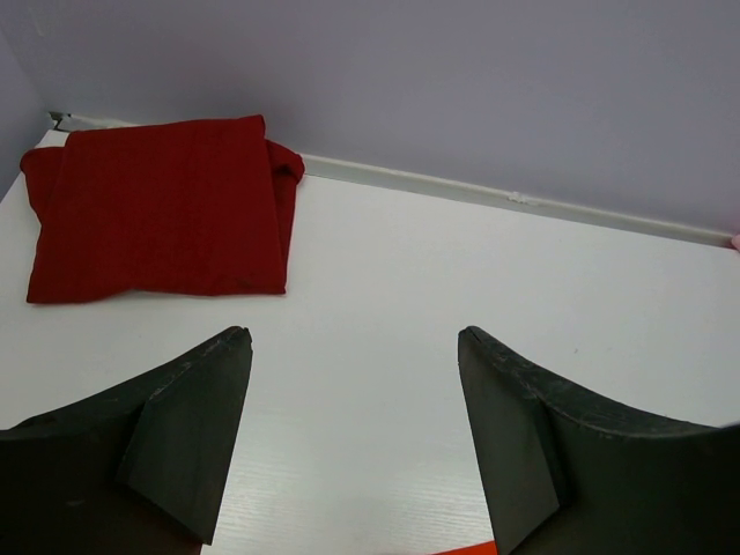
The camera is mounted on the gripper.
[request] How far are you from the folded dark red cloth t-shirt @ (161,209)? Measure from the fingertips.
1. 62.5 in 2. 31.2 in 3. 7.7 in 4. 15.5 in
[reply] 4
